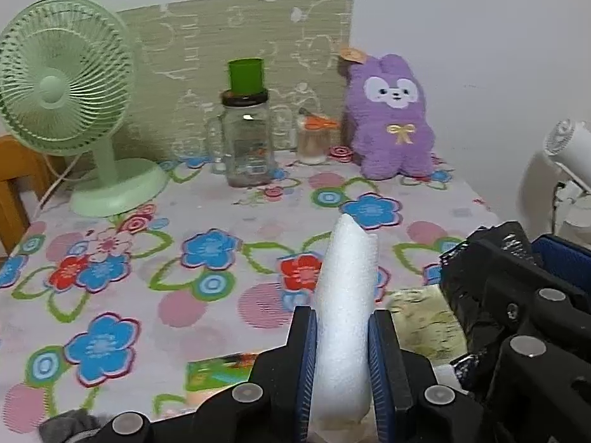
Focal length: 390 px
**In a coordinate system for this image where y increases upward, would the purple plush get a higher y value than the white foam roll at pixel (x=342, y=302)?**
yes

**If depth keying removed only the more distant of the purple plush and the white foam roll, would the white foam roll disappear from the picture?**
no

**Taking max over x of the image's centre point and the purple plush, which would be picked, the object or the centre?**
the object

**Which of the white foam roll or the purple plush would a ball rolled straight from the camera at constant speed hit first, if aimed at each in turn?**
the white foam roll

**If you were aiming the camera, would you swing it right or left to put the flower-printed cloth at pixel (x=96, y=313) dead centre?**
left

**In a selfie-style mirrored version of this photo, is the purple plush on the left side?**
yes

